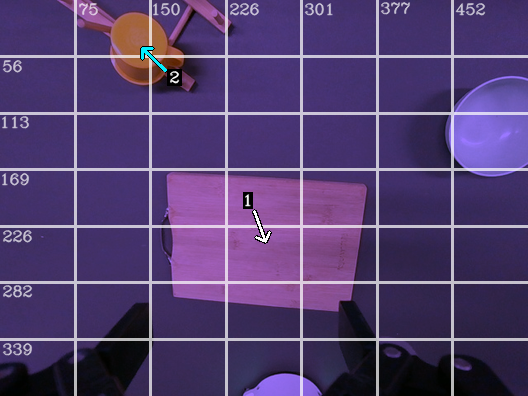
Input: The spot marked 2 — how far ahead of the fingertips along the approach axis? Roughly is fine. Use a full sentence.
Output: The spot marked 2 lies ahead of the gripper tips, along the gripper axis, by 0.25 metres.
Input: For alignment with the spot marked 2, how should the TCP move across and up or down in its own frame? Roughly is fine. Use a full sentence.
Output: Lining up the fingers on the spot marked 2 means moving them 0.14 metres left and 0.23 metres up.
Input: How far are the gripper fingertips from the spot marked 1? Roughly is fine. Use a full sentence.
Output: The spot marked 1 lies roughly 0.39 metres from the fingertips.
